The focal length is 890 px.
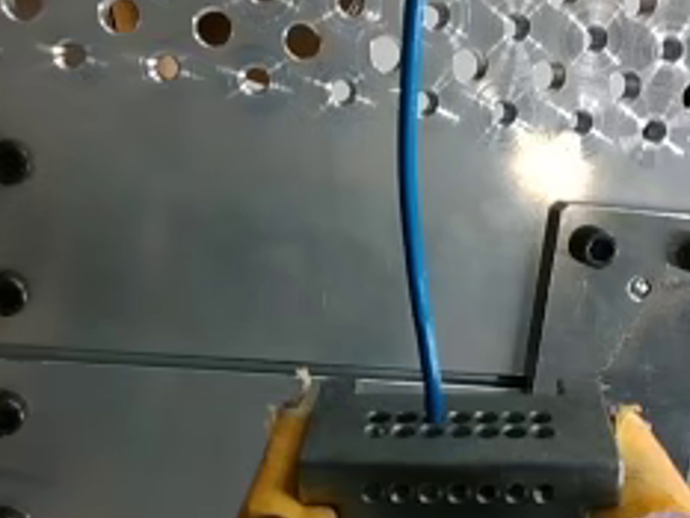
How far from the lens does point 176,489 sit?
0.765 ft

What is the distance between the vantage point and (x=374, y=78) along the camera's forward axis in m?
0.22

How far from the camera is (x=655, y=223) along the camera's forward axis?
225 millimetres

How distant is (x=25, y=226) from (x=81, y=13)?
5.0cm

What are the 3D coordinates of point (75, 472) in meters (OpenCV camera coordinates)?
(-0.067, 0.054, 0.230)

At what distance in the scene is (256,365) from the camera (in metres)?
0.23

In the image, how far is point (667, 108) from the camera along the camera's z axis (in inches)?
8.80

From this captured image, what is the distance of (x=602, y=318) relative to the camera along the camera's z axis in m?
0.23

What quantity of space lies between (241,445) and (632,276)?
11.1cm

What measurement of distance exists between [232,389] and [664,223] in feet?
0.39

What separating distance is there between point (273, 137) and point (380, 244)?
0.04 meters

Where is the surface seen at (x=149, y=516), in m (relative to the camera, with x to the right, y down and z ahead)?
(-0.050, 0.067, 0.234)

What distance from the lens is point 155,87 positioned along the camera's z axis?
8.36 inches

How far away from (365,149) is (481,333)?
2.23 inches

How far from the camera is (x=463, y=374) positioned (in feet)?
0.77

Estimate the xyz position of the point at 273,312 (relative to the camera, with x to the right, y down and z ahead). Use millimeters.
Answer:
(-18, 13, 226)

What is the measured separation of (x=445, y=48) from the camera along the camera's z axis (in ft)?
0.71

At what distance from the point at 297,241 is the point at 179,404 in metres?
0.05
